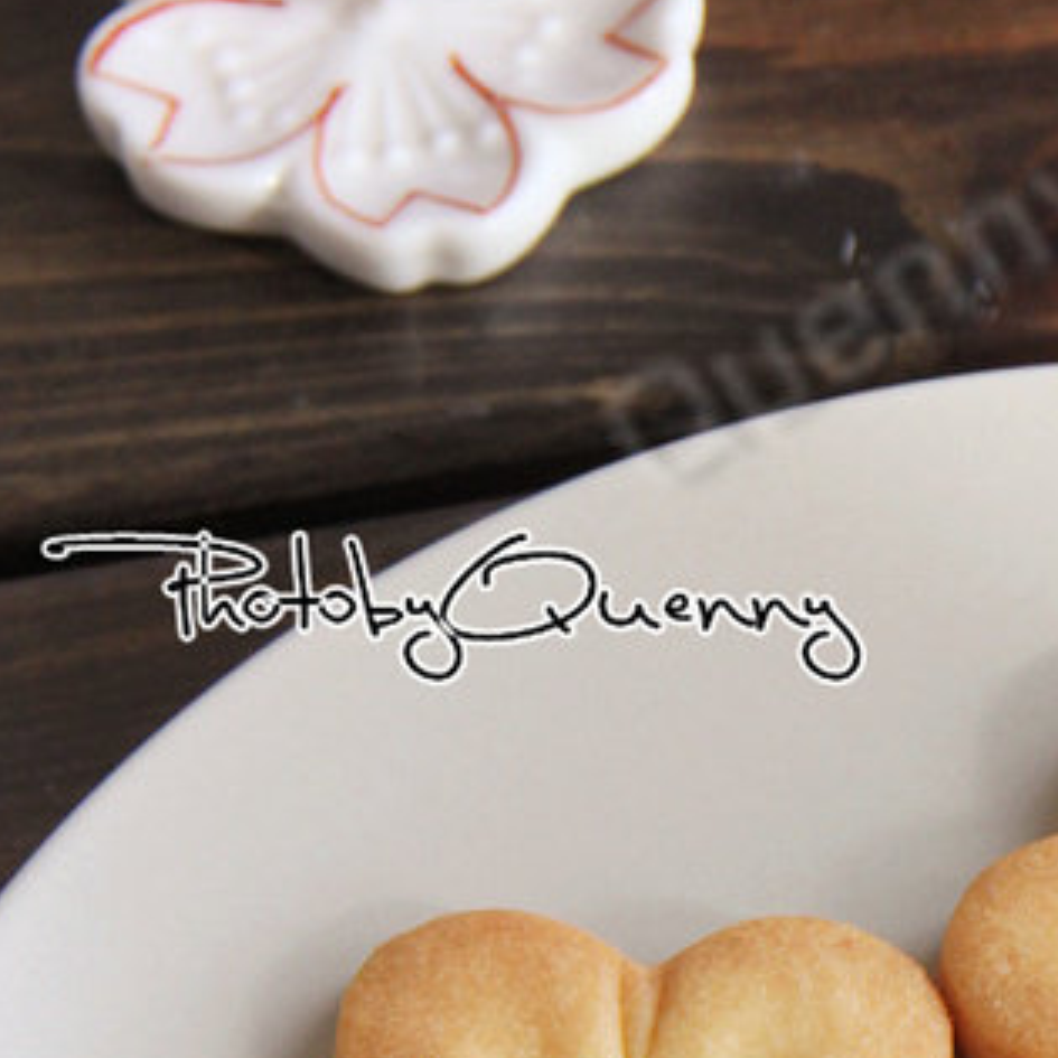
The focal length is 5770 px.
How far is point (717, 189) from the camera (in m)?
0.482
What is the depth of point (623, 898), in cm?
43.1
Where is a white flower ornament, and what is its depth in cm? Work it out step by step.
Location: (384, 28)
Edges: (85, 41), (700, 11)
Size in pixels = √((700 - 85)² + (41 - 11)²) = 616 px
Real size ≈ 5.1 cm
Distance = focal length × real size / size in pixels = 5770 × 5.1 / 616 = 47.8 cm
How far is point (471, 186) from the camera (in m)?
0.472
